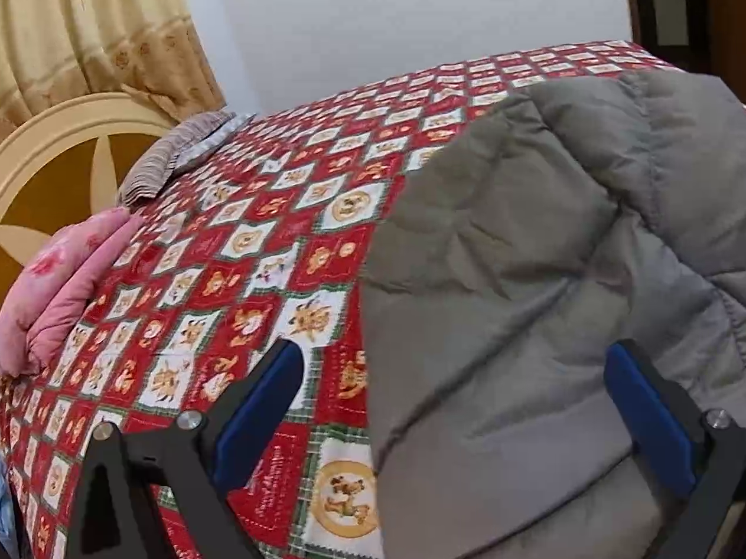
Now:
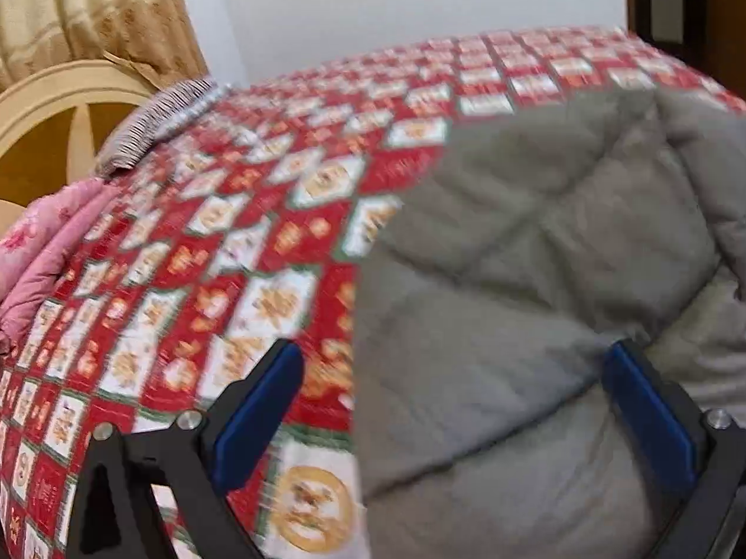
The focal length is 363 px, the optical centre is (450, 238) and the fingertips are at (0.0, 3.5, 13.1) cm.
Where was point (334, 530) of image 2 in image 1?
[368, 516]
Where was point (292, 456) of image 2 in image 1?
[330, 452]
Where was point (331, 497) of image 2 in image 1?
[365, 487]
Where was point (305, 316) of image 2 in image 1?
[337, 328]
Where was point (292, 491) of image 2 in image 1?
[331, 483]
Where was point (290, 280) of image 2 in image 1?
[323, 297]
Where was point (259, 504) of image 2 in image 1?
[298, 497]
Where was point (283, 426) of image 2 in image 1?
[322, 427]
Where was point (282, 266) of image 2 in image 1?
[314, 286]
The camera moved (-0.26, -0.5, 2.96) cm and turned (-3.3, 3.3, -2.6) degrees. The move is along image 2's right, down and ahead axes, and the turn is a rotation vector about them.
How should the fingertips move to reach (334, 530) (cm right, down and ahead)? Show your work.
Same point in image 1: (368, 516)
Lens distortion: too large to triangulate
Estimated depth ≈ 14.2 cm
Right of the camera ≈ -6.3 cm
Down from the camera ≈ 15.9 cm
From the fingertips = (right, down, depth) - fingertips = (-6.3, 15.9, 14.2) - (0.0, 3.5, 13.1) = (-6.3, 12.4, 1.1) cm
Between the fingers? no
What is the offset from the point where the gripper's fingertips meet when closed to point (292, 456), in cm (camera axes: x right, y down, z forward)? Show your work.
Same point in image 1: (330, 452)
Lens distortion: too large to triangulate
Estimated depth ≈ 17.8 cm
Right of the camera ≈ -9.7 cm
Down from the camera ≈ 13.4 cm
From the fingertips = (right, down, depth) - fingertips = (-9.7, 13.4, 17.8) - (0.0, 3.5, 13.1) = (-9.7, 9.9, 4.7) cm
Between the fingers? no
